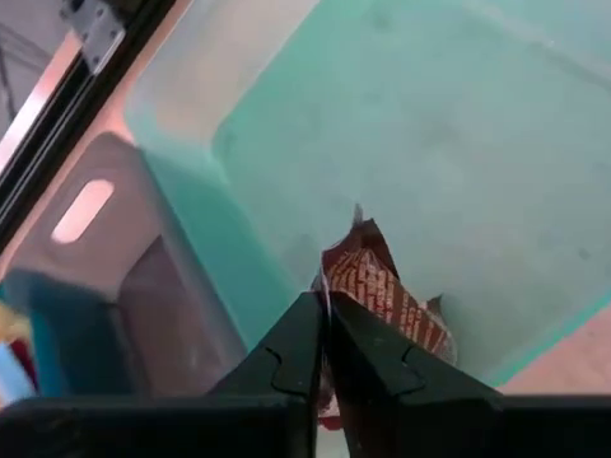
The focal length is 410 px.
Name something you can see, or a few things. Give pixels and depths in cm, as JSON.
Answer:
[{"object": "small red-brown snack packet", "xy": [378, 290], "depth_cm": 11.5}]

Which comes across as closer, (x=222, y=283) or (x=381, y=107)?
(x=222, y=283)

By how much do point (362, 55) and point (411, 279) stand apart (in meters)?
0.134

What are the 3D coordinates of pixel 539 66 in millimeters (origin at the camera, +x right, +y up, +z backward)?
(104, 72, -189)

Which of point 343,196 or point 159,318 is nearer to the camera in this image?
point 343,196

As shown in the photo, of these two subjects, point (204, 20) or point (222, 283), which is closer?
point (222, 283)

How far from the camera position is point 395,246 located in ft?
0.675

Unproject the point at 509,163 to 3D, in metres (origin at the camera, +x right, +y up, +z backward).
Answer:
(0.090, 0.029, -0.186)

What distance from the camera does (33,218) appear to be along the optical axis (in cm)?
42.5

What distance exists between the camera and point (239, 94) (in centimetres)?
29.2

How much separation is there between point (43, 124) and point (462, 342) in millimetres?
462

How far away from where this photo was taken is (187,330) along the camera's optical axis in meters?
0.269

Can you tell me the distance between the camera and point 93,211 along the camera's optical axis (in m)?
0.267

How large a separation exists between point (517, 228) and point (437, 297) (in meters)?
0.044

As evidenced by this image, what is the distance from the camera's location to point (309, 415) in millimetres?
56

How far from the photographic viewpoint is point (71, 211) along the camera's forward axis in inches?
10.30

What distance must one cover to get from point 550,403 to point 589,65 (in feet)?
0.630

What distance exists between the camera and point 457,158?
19.9 cm
